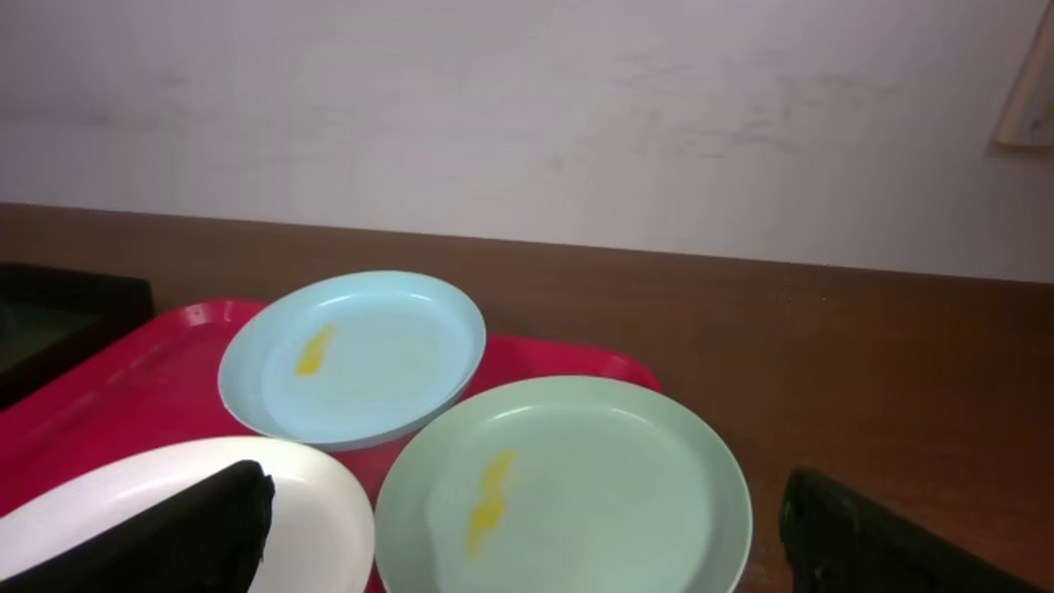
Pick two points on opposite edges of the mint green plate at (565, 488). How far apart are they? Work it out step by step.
Actual size ≈ 18.5 cm
Edges: (384, 485), (745, 485)
Apparent size = 745 - 384 = 361 px
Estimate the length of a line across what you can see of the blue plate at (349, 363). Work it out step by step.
Actual size ≈ 18.4 cm
Edges: (224, 404), (482, 318)
Apparent size = √((482 - 224)² + (404 - 318)²) = 272 px
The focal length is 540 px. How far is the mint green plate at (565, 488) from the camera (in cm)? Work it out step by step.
Distance = focal length · actual size / apparent size = 540 · 18.5 / 361 = 27.7 cm
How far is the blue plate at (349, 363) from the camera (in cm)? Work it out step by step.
Distance = focal length · actual size / apparent size = 540 · 18.4 / 272 = 36.5 cm
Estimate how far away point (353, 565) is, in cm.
25.4
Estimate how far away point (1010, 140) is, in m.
0.508
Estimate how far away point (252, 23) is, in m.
0.583
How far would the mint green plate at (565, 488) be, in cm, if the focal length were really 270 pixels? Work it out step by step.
Distance = focal length · actual size / apparent size = 270 · 18.5 / 361 = 13.8 cm
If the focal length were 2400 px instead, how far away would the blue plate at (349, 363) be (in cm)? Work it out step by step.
Distance = focal length · actual size / apparent size = 2400 · 18.4 / 272 = 162.4 cm
